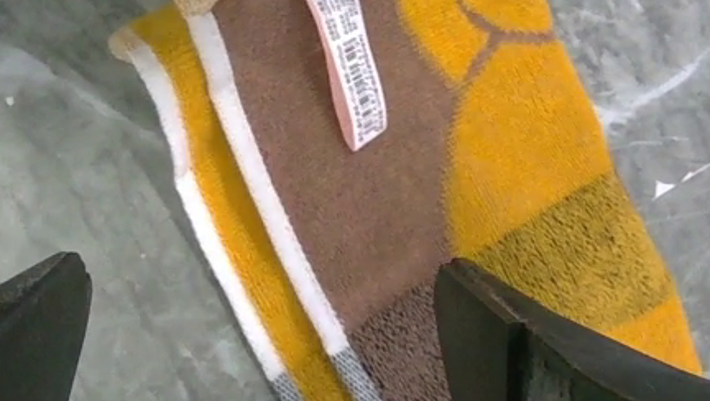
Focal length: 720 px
Input: Depth reading at the point at column 308, row 199? No need to be exact. Reply in plain English.
Output: About 19 cm from the camera.
Input: I'd like the distance from the camera to the point at column 569, row 143. No need to be exact. Reply in plain English.
Output: Somewhere near 23 cm.
Input: Figure out whether the point at column 400, row 214 or the point at column 697, row 124 is nearer the camera. Reply in plain English.
Output: The point at column 400, row 214, I think.
Input: What is the depth value of the point at column 342, row 329? No need to be exact. Reply in plain English.
Output: Looks like 20 cm.
Input: Estimate depth: the point at column 354, row 143. No need to be exact. Reply in plain English.
Output: I'd estimate 20 cm.
Input: Distance between the point at column 252, row 125 and the point at column 354, row 143 please
No need to be exact. Reply in plain English.
Output: Around 3 cm, point to point.
Input: Please tell me the depth of the point at column 252, row 125 as seen from the camera. No need to be exact. Reply in plain English.
Output: It's 18 cm away.
